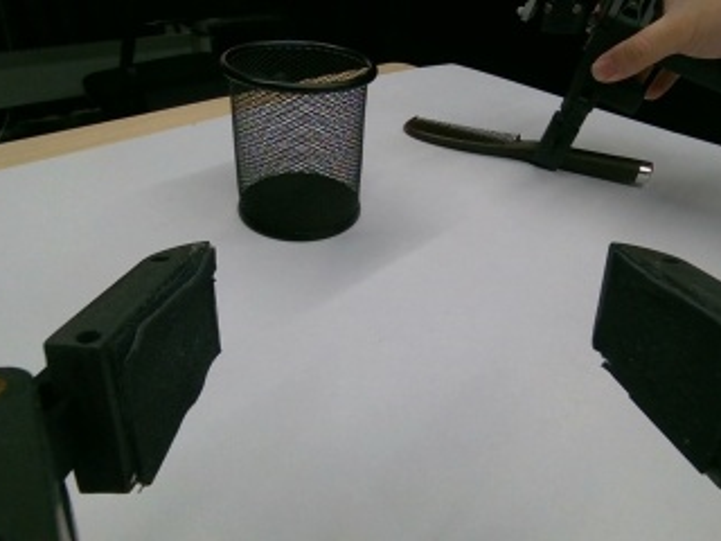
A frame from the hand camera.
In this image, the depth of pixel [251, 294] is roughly 11 inches.
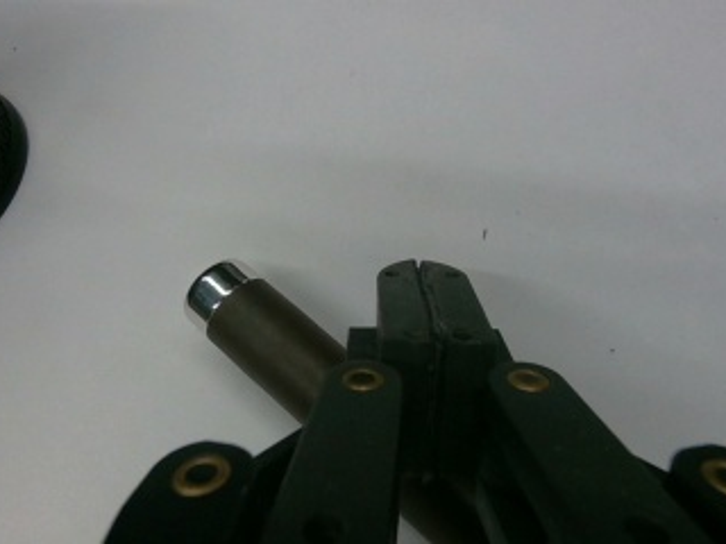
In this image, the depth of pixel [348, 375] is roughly 3 inches.
